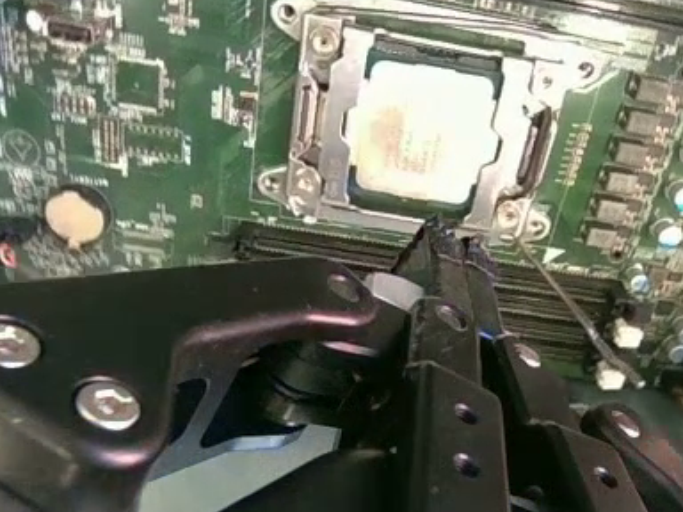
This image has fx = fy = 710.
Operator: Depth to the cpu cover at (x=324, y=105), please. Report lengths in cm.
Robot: around 22.7 cm
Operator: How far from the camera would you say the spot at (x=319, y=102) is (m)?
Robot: around 0.227 m
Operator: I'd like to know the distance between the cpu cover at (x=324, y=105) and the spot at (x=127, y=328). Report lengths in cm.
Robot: around 15.6 cm
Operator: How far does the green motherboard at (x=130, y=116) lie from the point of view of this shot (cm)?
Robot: around 24.0 cm
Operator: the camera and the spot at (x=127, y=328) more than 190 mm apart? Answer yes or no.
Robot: no
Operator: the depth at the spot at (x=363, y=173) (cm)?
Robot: around 23.4 cm
